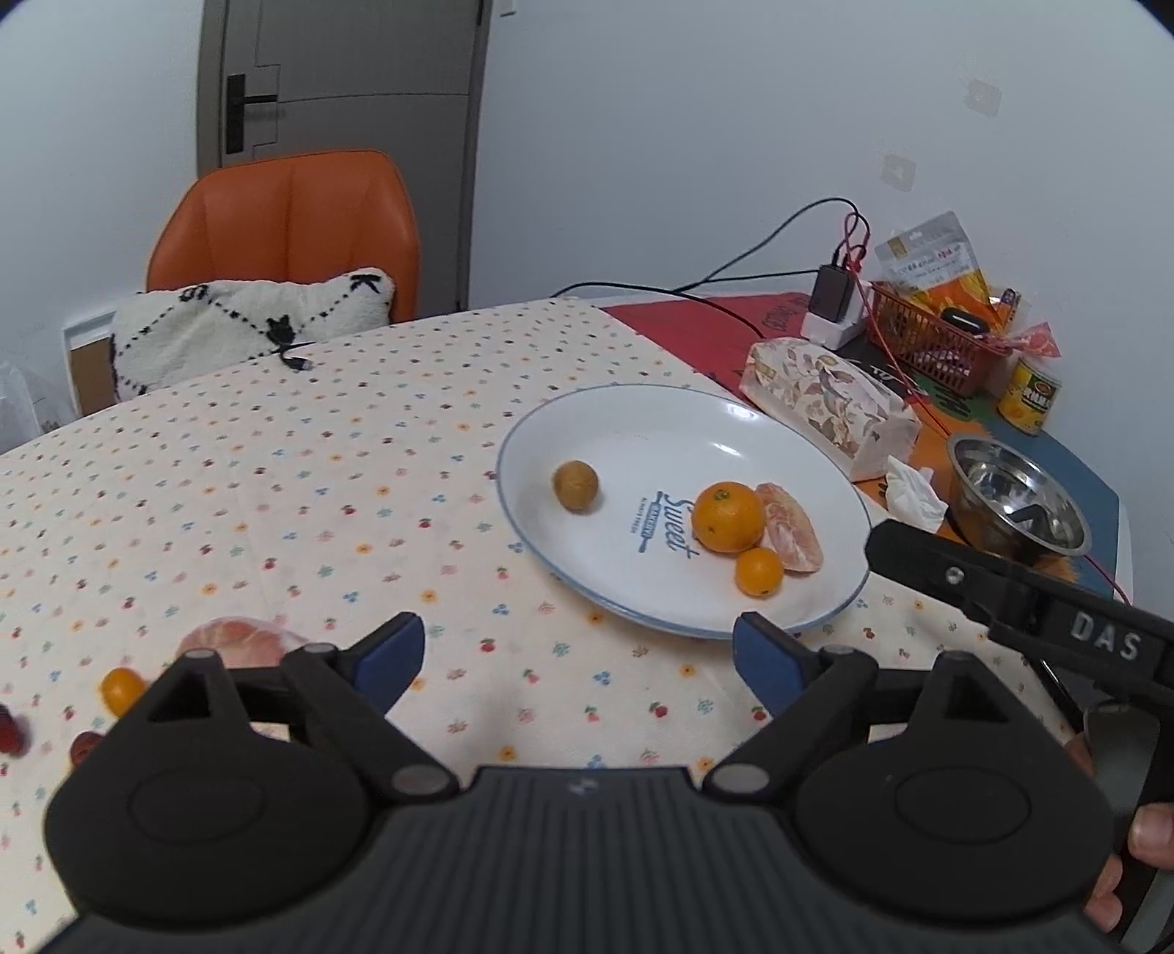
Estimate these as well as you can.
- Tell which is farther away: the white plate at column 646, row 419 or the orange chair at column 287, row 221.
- The orange chair is further.
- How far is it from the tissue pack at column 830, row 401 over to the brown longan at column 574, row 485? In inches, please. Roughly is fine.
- Estimated: 9 inches.
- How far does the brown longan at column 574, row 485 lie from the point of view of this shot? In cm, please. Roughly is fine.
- 29 centimeters, roughly.
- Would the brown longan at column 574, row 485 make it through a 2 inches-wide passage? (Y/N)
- Y
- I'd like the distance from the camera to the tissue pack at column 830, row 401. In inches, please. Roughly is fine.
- Somewhere near 15 inches.
